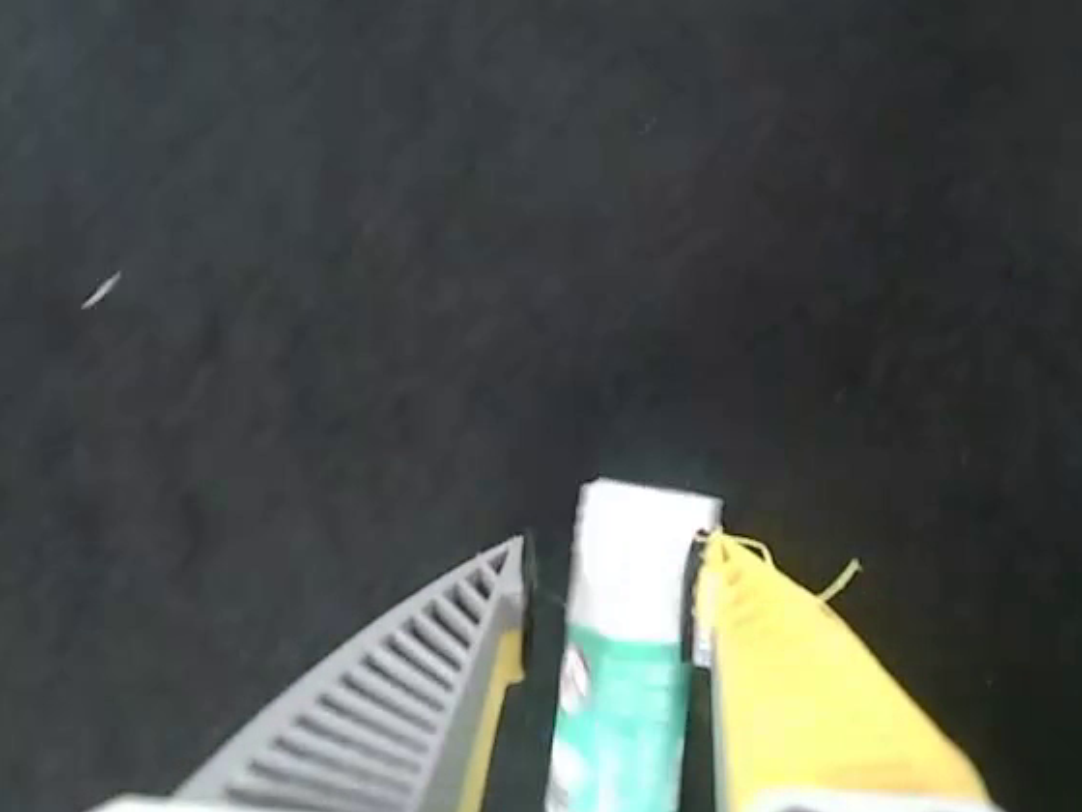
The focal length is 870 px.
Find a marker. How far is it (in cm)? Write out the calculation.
Pixel: (623, 716)
Edges: (562, 662), (686, 679)
Size in pixels = √((686 - 562)² + (679 - 662)²) = 125 px
True size ≈ 1.9 cm
Depth = focal length · true size / size in pixels = 870 · 1.9 / 125 = 13.2 cm
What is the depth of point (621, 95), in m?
0.15
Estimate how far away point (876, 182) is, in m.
0.16
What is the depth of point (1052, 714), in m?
0.16
